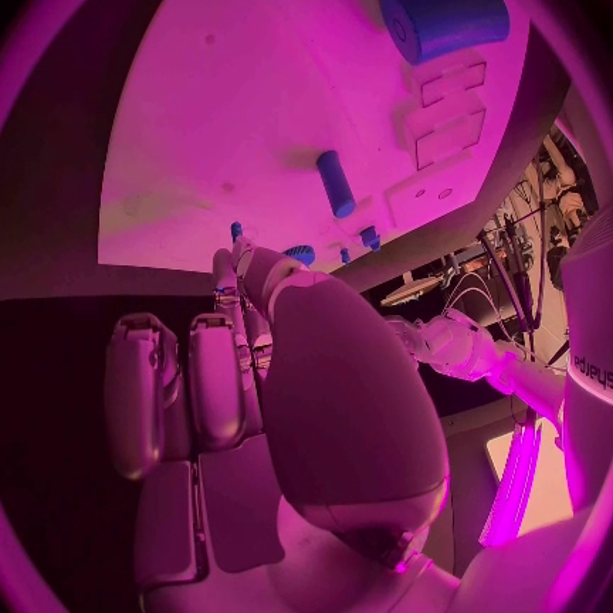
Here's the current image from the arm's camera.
The surface at (136, 207) is less than 210 millimeters from camera, true? Answer yes or no.
Yes

Find the depth of the surface at (254, 209). I need it in mm.
165 millimeters

Would you say the surface at (371, 268) or the surface at (300, 132) is farther from the camera?
The surface at (371, 268)

